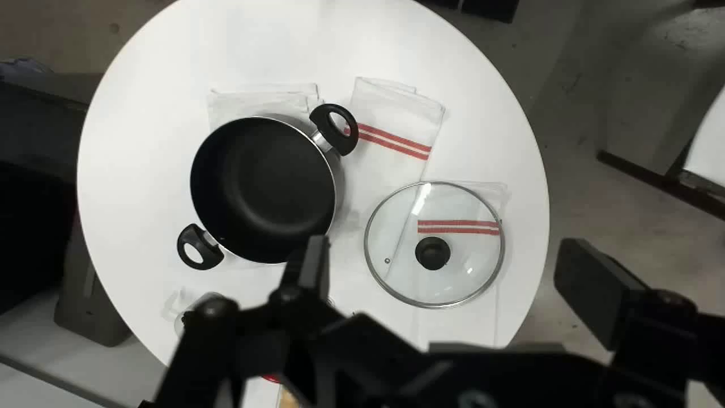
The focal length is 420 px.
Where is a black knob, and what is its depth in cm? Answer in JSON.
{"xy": [431, 248], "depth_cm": 70.1}
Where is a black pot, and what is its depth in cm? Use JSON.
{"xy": [268, 180], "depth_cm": 76.3}
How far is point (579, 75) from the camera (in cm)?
134.3
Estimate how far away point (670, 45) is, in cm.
128.0
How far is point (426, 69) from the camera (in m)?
0.667
